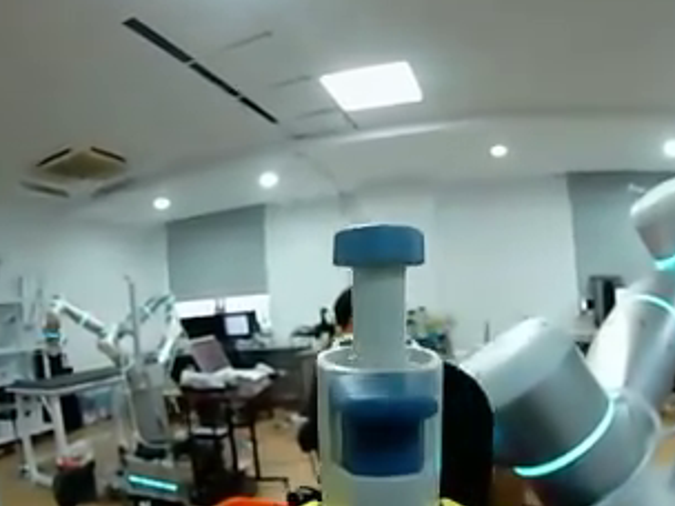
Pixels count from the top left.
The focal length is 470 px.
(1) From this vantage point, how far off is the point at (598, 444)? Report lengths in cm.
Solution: Looking through the camera, the point at (598, 444) is about 29.2 centimeters away.
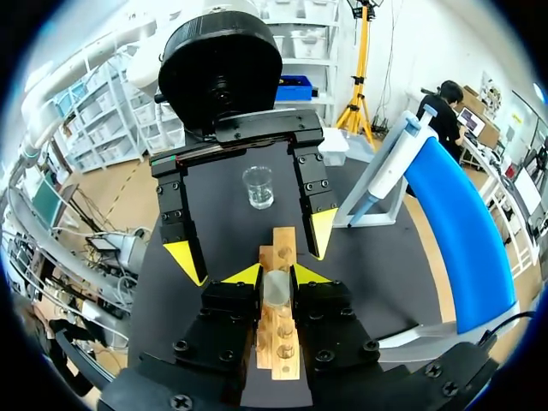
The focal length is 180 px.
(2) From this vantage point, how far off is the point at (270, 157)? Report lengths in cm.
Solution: Looking through the camera, the point at (270, 157) is about 56.5 centimeters away.
